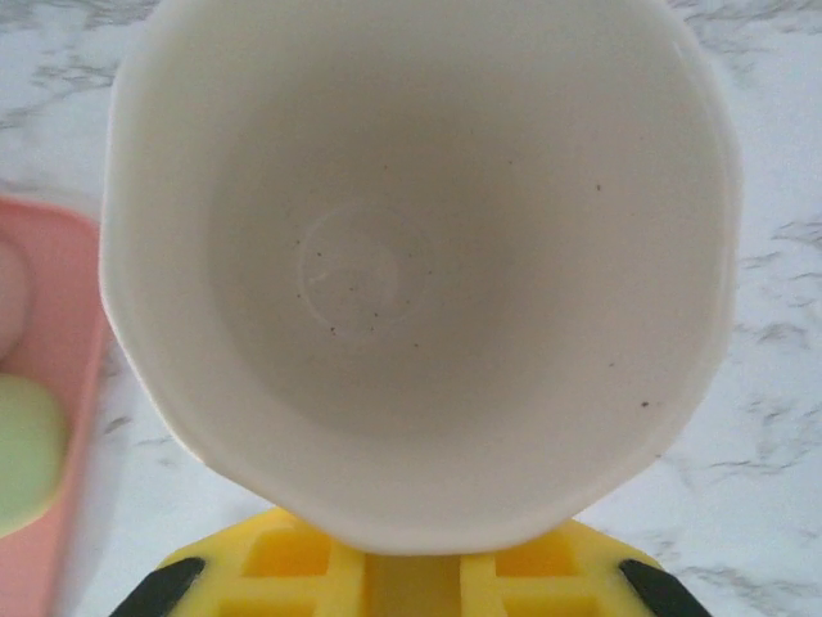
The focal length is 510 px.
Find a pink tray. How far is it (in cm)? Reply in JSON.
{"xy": [61, 350], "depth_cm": 26.2}
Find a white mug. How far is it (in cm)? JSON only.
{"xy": [501, 160], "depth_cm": 9.9}
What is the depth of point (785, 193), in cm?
26.3
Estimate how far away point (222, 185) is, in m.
0.083
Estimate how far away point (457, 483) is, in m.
0.070
